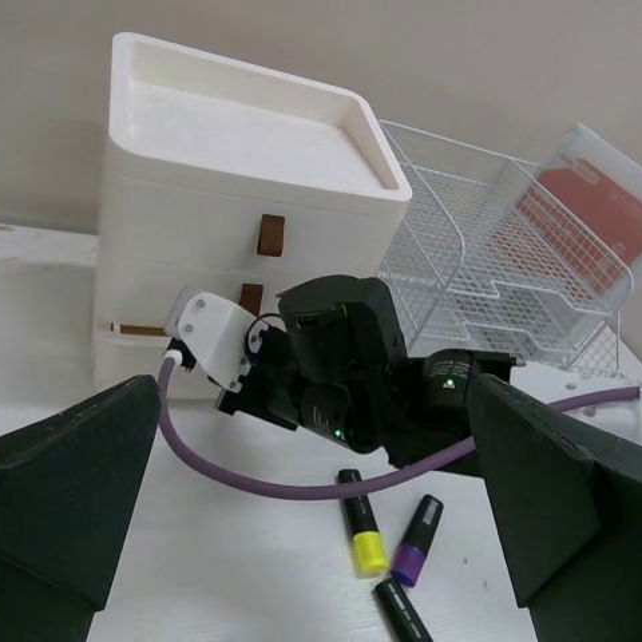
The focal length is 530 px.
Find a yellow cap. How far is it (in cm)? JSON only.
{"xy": [372, 558], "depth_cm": 47.2}
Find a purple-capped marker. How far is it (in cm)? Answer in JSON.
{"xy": [411, 555], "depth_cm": 48.5}
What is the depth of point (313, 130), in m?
0.566
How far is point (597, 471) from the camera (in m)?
0.079
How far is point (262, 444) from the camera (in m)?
0.543
